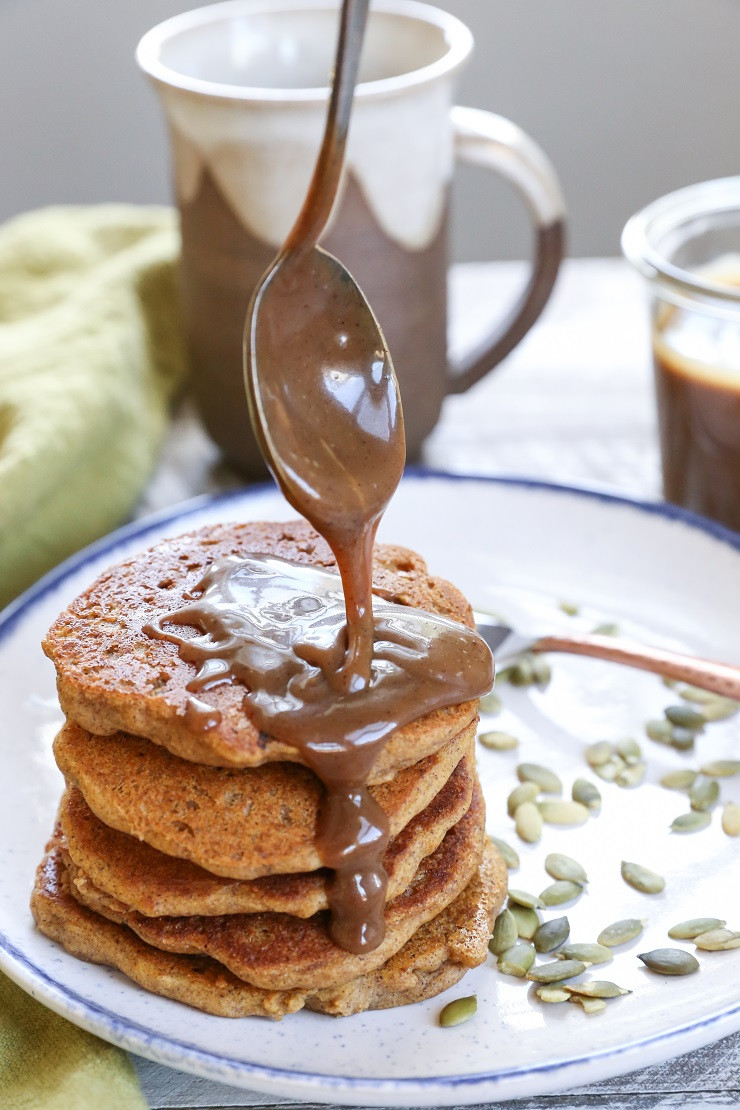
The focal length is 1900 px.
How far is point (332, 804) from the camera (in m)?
0.39
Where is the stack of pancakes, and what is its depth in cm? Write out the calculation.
Location: (245, 813)
Endpoints: (52, 626), (435, 992)
Span in the image = sqrt((435 - 52)^2 + (992 - 626)^2) = 530 px
Real span: about 11.2 cm
Distance = focal length * real span / span in the image = 1900 * 11.2 / 530 = 40.2 cm
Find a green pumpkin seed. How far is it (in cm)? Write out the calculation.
Location: (597, 989)
Endpoints: (563, 988), (630, 990)
Span in the image = sqrt((630 - 563)^2 + (990 - 988)^2) = 67 px
Real span: about 1.4 cm
Distance = focal length * real span / span in the image = 1900 * 1.4 / 67 = 39.7 cm
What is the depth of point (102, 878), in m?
0.40
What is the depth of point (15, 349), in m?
0.62
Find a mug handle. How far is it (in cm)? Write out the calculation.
Location: (545, 217)
Endpoints: (505, 356), (514, 123)
Span in the image = sqrt((514 - 505)^2 + (356 - 123)^2) = 233 px
Real span: about 7.4 cm
Distance = focal length * real span / span in the image = 1900 * 7.4 / 233 = 60.3 cm
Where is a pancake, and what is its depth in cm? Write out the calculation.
Location: (244, 1000)
Endpoints: (41, 930), (484, 957)
Span in the image = sqrt((484 - 41)^2 + (957 - 930)^2) = 444 px
Real span: about 9.5 cm
Distance = focal length * real span / span in the image = 1900 * 9.5 / 444 = 40.7 cm
